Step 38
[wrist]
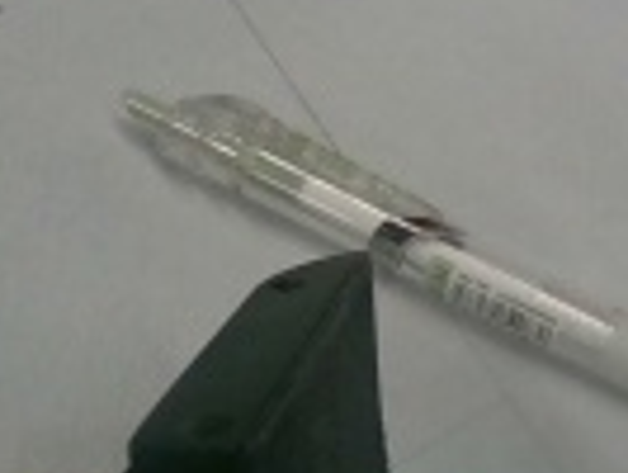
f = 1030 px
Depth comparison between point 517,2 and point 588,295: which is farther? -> point 517,2
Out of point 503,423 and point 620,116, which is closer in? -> point 503,423
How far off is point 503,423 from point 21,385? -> 0.078 metres
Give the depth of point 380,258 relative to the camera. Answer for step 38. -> 0.178 metres
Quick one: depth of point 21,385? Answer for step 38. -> 0.181 metres
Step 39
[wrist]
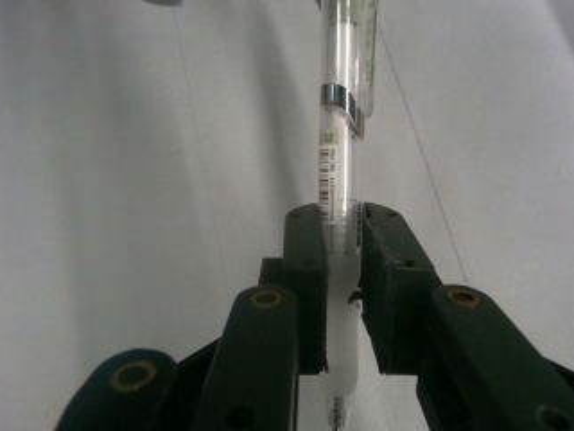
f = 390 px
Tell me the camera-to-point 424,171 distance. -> 0.161 metres
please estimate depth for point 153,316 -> 0.153 metres
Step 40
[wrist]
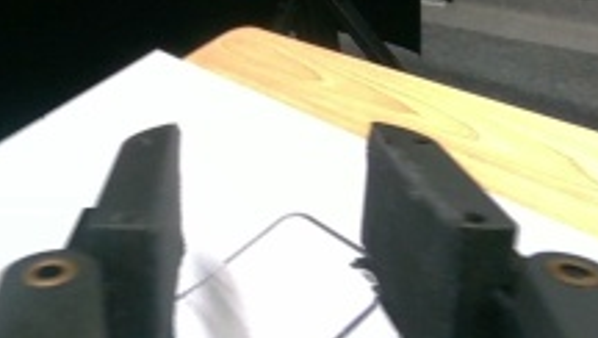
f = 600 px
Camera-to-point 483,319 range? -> 0.082 metres
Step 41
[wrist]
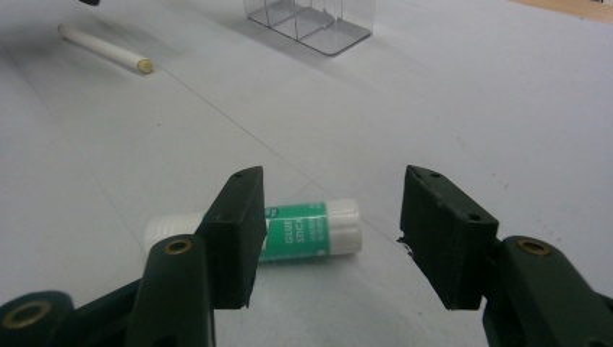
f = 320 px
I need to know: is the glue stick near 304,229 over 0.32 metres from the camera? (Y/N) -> N
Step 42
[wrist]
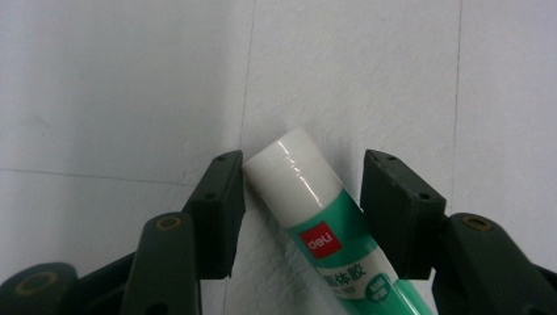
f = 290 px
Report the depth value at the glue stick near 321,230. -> 0.086 metres
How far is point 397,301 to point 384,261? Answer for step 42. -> 0.011 metres
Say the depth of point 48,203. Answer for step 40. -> 0.395 metres
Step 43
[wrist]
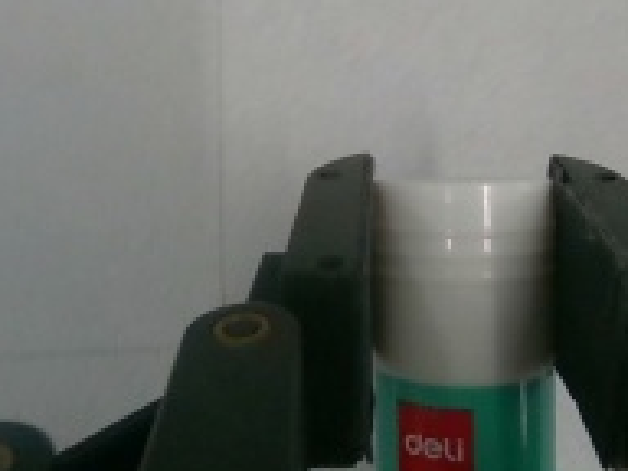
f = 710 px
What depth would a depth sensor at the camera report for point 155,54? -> 0.144 metres
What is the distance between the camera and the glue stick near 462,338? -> 0.090 metres
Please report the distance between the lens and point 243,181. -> 0.141 metres
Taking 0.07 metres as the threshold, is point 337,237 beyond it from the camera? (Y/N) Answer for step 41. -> Y
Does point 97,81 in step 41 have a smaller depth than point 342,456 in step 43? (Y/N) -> N
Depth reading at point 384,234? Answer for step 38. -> 0.176 metres
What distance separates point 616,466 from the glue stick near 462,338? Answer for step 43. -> 0.023 metres
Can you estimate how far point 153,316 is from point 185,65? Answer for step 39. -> 0.109 metres
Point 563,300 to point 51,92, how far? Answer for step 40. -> 1.233 metres
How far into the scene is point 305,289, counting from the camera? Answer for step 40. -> 0.186 metres
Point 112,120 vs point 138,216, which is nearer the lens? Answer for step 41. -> point 138,216
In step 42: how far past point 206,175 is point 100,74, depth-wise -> 0.025 metres
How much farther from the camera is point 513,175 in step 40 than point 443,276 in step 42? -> 0.310 metres
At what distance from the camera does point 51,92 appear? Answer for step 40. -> 1.168 metres
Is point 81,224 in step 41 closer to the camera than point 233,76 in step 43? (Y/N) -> N
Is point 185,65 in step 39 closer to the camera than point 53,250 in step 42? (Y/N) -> N
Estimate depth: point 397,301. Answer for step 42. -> 0.078 metres
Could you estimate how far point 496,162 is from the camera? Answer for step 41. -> 0.184 metres
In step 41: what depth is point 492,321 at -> 0.067 metres
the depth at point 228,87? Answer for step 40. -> 0.467 metres
